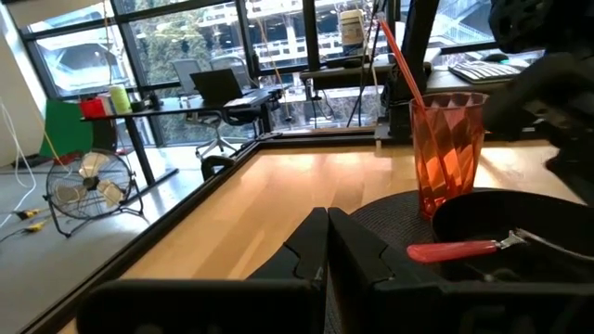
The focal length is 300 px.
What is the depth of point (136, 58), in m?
3.587
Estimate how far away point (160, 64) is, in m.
3.549
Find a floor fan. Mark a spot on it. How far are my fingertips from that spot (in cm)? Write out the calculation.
Where the fingertips would meet: at (327, 222), depth ≈ 11.0 cm
Floor fan: at (89, 188), depth ≈ 230.3 cm
Forward = object depth - fingertip depth = 230.3 - 11.0 = 219.3 cm
Right of the fingertips ≈ -163.8 cm
Down from the fingertips ≈ 12.8 cm
Total distance = sqrt(forward^2 + right^2 + down^2) = sqrt(219.3^2 + (-163.8)^2 + 12.8^2) = 274.0 cm
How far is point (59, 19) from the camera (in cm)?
354.1
